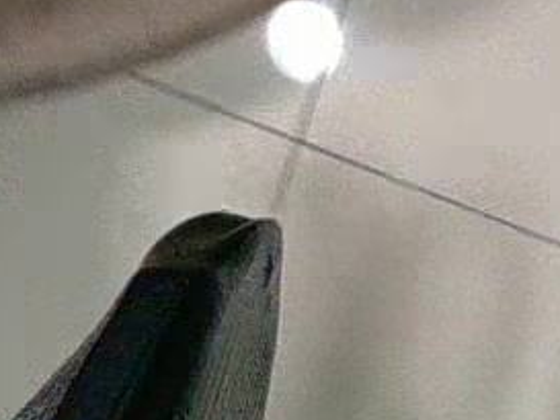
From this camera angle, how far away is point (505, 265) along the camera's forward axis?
0.79 m

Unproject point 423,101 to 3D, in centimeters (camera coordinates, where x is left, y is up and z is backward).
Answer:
(-13.2, 10.0, -75.0)

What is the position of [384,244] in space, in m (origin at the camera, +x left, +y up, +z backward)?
(-0.095, -0.032, -0.747)

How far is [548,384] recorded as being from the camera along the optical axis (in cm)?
82.3

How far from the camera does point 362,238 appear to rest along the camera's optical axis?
0.74 metres

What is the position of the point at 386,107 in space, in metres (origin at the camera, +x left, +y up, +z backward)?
(-0.096, 0.092, -0.738)

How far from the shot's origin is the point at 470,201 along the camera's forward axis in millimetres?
776

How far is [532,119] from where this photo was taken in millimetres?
792

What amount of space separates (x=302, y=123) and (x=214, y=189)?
3.78 inches

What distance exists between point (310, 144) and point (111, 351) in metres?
0.65

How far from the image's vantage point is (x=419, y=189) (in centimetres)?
75.7

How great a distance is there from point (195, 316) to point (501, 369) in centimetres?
77.7

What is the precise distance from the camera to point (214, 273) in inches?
3.17

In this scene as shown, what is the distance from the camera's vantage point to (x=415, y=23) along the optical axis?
74.2cm

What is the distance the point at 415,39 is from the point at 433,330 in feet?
0.90

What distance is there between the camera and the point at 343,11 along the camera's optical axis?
2.352 ft
